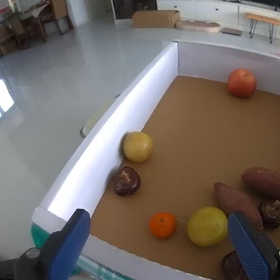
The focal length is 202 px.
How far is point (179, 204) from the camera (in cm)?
27.0
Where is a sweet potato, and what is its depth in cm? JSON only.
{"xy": [238, 204], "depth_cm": 22.2}
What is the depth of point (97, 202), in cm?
27.3
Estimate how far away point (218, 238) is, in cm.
20.6
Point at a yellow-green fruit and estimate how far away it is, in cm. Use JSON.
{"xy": [206, 226], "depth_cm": 20.7}
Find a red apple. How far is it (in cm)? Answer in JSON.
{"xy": [241, 83], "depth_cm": 38.0}
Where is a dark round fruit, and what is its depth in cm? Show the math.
Location: (126, 181)
Edges: (115, 192), (136, 171)
Size in the image = sqrt((136 - 115)^2 + (192 - 171)^2) = 30 px
Real size: about 4.0 cm
Distance from the camera = focal length * real size / size in the image = 202 * 4.0 / 30 = 26.9 cm
